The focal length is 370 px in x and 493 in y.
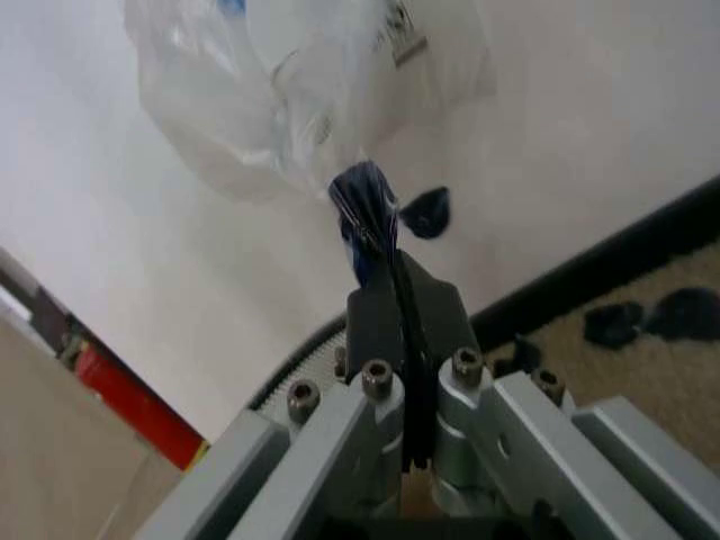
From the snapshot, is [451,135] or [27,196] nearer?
[451,135]

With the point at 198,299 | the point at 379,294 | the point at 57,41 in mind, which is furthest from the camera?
the point at 198,299

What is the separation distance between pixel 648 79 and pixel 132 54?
0.563 m

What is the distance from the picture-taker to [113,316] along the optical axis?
779mm

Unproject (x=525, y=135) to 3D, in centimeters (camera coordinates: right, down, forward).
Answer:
(17.3, -10.5, 37.1)

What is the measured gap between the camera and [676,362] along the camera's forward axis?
33.8 cm

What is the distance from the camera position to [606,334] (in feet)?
1.310

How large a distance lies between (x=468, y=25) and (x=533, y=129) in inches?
4.03

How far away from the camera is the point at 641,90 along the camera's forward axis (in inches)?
12.73

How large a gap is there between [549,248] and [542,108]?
4.93 inches

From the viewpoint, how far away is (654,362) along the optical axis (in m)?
0.352

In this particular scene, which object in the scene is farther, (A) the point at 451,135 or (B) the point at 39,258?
(B) the point at 39,258

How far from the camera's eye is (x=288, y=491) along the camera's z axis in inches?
2.42

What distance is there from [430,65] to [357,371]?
0.328 meters

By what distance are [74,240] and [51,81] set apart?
25.2 centimetres

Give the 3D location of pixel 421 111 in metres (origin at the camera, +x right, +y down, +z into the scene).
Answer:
(0.069, -0.128, 0.387)

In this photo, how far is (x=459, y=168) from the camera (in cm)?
40.8

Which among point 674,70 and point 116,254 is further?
point 116,254

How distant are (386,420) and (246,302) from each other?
564 millimetres

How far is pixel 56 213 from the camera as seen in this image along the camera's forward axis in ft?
2.172

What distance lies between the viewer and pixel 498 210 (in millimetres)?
417

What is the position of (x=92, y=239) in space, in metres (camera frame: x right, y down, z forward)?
(-0.484, -0.047, 0.667)

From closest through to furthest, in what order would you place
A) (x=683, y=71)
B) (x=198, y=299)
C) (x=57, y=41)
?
(x=683, y=71) < (x=57, y=41) < (x=198, y=299)
